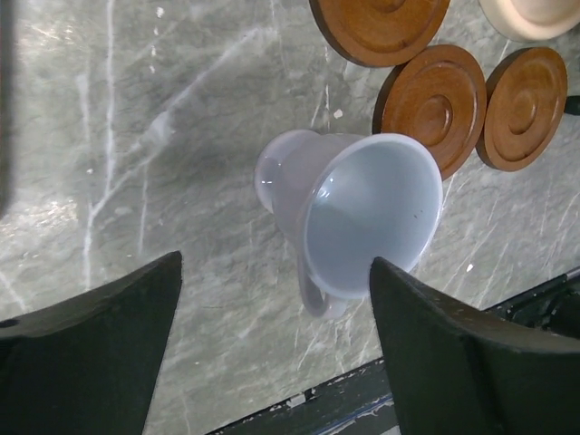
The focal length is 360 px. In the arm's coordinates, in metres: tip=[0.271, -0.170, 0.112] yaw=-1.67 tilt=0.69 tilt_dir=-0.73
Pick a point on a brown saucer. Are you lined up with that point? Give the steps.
Brown saucer: pixel (372, 32)
Where the gripper would land, going straight down: (213, 199)
Offset right in the picture ≈ 0.108 m
Offset up in the picture ≈ 0.106 m
Picture right, in the arm's axes = (cos(yaw), sin(yaw)) = (cos(-1.67), sin(-1.67)) = (-0.099, -0.995)
Picture up, in the arm's axes = (-sin(yaw), cos(yaw)) = (0.995, -0.099)
Move = offset right × picture right + offset up × picture up = 0.108 × (-0.099, -0.995) + 0.106 × (0.995, -0.099) = (0.095, -0.118) m
Goal = tip + move = (0.271, -0.170) + (0.095, -0.118) = (0.366, -0.288) m
Distance to move = √(0.095² + (-0.118)²) = 0.151 m
Lined up (within 0.02 m)? 0.151 ≥ 0.02, so no
